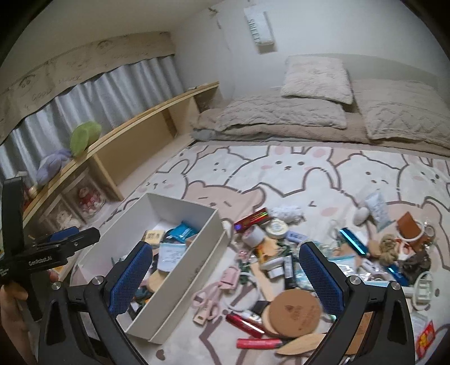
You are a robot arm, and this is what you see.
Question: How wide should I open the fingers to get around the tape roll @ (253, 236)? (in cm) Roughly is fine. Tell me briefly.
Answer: Close to 5 cm.

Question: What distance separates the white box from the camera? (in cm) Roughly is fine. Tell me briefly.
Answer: Estimated at 53 cm.

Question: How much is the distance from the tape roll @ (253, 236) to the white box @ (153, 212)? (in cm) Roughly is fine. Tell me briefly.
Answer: I get 34 cm.

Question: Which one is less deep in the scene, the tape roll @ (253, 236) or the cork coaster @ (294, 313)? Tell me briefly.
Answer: Closer: the cork coaster

